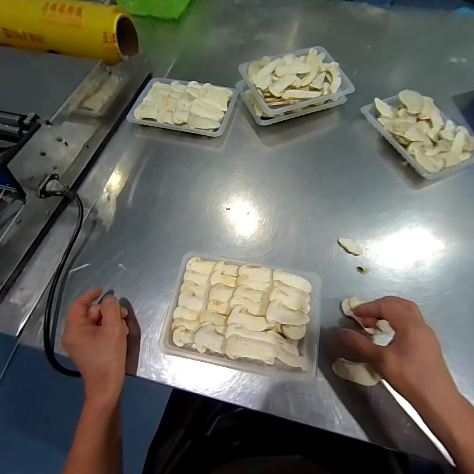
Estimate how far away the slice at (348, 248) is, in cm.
39.9
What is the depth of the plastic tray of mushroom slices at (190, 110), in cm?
51.9
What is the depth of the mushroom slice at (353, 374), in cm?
32.1
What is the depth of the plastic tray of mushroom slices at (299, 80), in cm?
50.0
